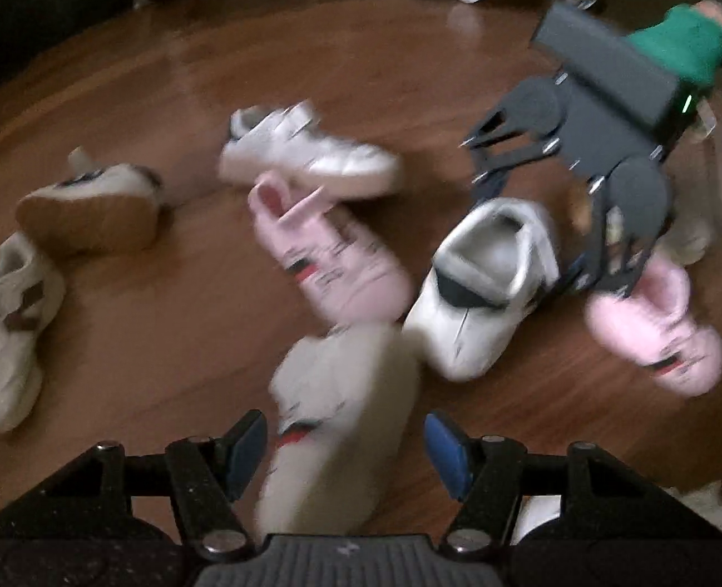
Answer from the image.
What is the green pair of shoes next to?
No shoes are green; they're white, cream and pink.
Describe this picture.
Several small white, cream and pink shoes lie scattered on a brown wooden surface, with a dark robot gripper at the bottom and another at the upper right.
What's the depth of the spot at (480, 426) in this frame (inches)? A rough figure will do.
10
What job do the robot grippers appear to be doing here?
They seem to be picking up or sorting scattered shoes.
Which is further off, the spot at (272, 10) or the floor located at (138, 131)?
spot at (272, 10)
